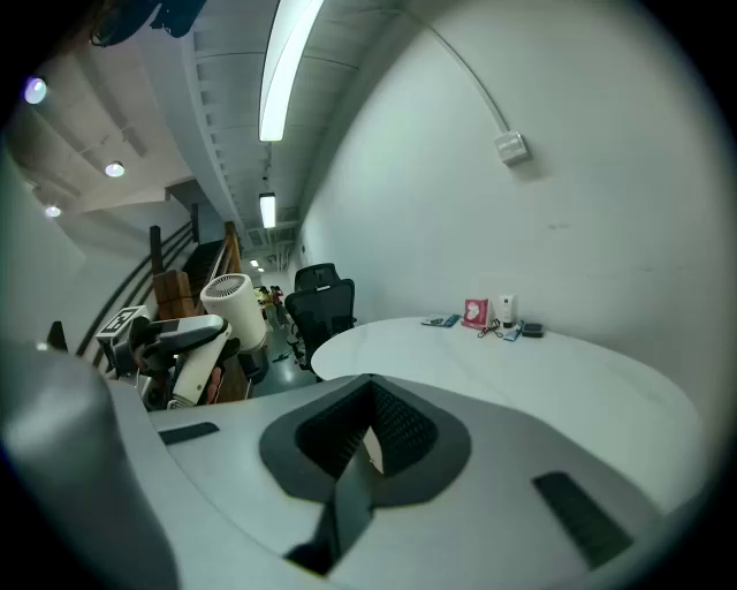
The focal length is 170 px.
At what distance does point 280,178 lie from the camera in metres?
2.008

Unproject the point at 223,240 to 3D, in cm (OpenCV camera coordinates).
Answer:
(-205.0, -71.3, 195.7)

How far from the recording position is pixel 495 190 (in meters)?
0.464

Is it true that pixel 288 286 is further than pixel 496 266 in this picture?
Yes

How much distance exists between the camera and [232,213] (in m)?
2.160

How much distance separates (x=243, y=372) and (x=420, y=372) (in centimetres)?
224.2

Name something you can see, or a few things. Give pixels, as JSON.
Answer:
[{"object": "hair dryer", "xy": [232, 308]}]

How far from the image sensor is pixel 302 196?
260.6 centimetres

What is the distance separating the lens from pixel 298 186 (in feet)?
7.667

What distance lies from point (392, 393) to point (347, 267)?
158.9 cm

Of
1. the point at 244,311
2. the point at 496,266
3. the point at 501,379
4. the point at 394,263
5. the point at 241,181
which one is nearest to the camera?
the point at 244,311

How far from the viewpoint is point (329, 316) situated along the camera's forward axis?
122.4 cm

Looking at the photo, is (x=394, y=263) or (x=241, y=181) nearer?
(x=394, y=263)

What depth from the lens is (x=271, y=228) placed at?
3.332 metres

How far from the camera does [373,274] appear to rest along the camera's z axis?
1.257m

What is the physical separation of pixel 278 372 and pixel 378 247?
2.123 meters

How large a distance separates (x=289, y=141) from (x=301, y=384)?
8.784 ft

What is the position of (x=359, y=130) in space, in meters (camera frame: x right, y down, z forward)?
(-0.078, -1.132, 0.970)
